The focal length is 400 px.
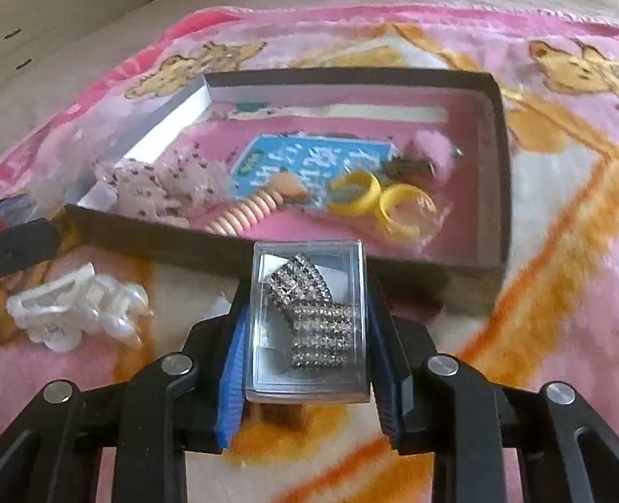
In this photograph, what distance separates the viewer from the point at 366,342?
0.102m

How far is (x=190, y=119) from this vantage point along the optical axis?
0.392m

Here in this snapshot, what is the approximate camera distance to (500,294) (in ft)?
0.644

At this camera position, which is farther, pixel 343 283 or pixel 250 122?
pixel 250 122

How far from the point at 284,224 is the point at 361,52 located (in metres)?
0.327

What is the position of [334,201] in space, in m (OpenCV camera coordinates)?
(0.016, -0.032, 0.255)

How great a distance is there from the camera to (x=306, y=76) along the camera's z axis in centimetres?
36.7

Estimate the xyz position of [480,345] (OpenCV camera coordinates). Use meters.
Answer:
(0.083, 0.048, 0.181)

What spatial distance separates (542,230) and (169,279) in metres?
0.236

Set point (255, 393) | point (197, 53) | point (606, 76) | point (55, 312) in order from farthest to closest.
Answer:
point (197, 53) → point (606, 76) → point (55, 312) → point (255, 393)

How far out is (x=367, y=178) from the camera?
0.252 m

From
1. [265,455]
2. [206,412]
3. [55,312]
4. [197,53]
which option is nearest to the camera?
[206,412]

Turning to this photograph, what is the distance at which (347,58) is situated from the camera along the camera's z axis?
0.459 metres

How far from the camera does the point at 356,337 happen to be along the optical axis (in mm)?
102

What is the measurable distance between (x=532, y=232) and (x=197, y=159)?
0.776 ft

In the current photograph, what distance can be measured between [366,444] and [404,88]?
0.301 metres

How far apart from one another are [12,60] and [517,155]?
255.5 centimetres

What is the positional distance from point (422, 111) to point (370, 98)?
5.3 cm

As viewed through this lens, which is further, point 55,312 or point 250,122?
point 250,122

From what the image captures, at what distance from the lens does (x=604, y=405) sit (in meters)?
0.134

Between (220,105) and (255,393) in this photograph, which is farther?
(220,105)

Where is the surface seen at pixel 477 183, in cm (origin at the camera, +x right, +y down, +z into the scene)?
(11.8, -4.5, 25.9)

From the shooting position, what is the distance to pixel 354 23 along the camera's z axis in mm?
534
